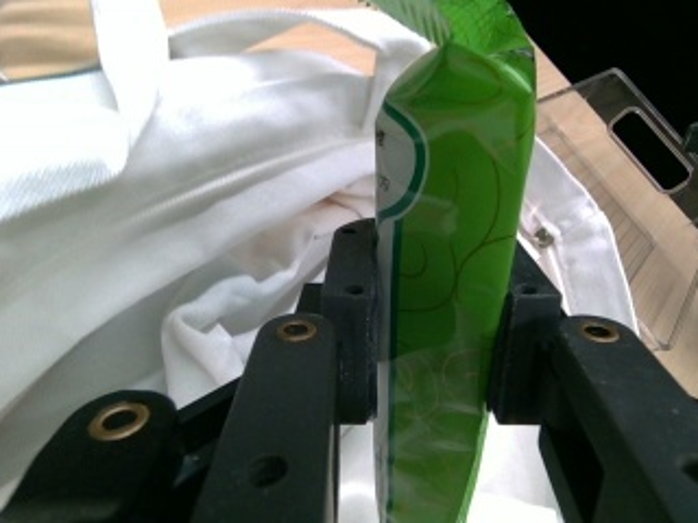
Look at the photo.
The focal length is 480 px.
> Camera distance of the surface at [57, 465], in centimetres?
5.6
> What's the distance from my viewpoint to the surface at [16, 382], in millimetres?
137
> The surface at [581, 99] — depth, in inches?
18.2
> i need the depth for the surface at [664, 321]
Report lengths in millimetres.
382
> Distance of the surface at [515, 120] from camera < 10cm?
Yes
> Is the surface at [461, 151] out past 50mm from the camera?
Yes
